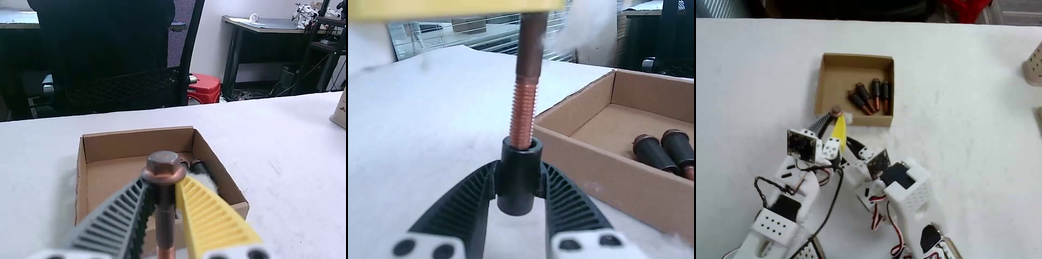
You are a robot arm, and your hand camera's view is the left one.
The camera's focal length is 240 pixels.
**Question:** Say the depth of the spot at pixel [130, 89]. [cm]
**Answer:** 76.0 centimetres, roughly.

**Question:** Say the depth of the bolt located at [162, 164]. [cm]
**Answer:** 10.4 centimetres, roughly.

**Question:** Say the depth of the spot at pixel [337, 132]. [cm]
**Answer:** 45.7 centimetres, roughly.

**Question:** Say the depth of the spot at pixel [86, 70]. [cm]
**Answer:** 68.4 centimetres, roughly.

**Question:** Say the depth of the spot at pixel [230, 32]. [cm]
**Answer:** 188.1 centimetres, roughly.

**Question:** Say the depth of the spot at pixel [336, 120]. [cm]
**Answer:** 47.7 centimetres, roughly.

